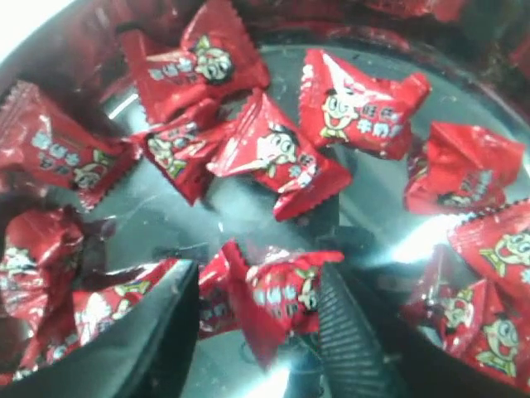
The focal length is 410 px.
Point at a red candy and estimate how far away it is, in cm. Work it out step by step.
Pixel: (352, 108)
Edge pixels: (300, 94), (408, 119)
Size in the image = √((408 − 300)² + (119 − 94)²) = 111 px
True size ≈ 3.4 cm
Distance = focal length × true size ÷ size in the image = 410 × 3.4 ÷ 111 = 12.6 cm
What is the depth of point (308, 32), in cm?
13.2
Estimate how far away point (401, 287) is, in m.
0.136
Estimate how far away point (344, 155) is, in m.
0.136
